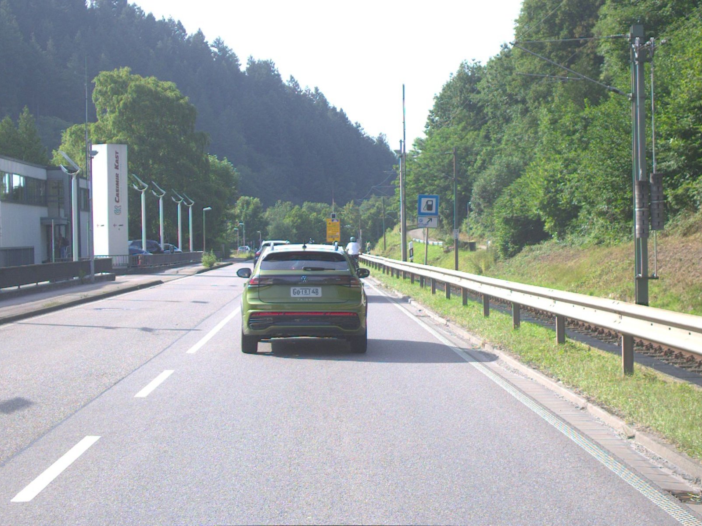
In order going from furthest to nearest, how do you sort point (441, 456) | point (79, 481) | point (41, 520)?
point (441, 456), point (79, 481), point (41, 520)

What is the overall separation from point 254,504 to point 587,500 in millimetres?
1980

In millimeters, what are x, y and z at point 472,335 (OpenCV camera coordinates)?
(1959, 1169, 24315)

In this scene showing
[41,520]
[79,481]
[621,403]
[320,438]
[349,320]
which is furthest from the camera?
[349,320]

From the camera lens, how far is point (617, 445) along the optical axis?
37.2 ft

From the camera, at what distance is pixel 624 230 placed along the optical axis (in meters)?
69.5

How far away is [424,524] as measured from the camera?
817 cm

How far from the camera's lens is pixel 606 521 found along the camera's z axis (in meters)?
8.25

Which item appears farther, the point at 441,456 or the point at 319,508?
the point at 441,456

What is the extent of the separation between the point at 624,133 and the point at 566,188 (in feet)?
55.5

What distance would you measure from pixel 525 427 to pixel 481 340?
10.9 metres

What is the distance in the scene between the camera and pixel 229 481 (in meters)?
9.55

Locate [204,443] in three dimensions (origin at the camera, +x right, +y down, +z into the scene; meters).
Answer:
(-1.11, 1.35, 11.34)

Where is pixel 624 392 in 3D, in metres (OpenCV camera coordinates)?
(2.45, 1.15, 13.54)

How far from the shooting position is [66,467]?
1001 centimetres

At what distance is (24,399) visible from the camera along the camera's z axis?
1421 cm

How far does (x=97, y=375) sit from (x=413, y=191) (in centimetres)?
3525

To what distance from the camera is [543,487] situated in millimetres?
9378

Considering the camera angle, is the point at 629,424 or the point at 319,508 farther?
the point at 629,424

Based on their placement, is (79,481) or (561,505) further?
(79,481)

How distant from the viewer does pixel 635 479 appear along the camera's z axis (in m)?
9.71

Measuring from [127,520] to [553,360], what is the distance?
396 inches

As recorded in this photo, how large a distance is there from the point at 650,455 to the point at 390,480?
228 centimetres
